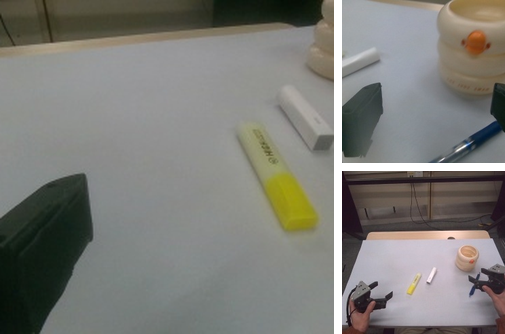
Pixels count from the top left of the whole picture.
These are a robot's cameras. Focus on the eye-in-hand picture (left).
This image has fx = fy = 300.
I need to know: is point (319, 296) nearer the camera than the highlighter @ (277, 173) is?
yes
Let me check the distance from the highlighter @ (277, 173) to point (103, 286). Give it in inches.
5.5 in
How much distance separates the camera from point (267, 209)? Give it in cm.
20.8 cm
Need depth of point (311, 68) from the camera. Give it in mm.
420 mm
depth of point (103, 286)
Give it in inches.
6.4 in
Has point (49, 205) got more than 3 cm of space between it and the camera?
yes
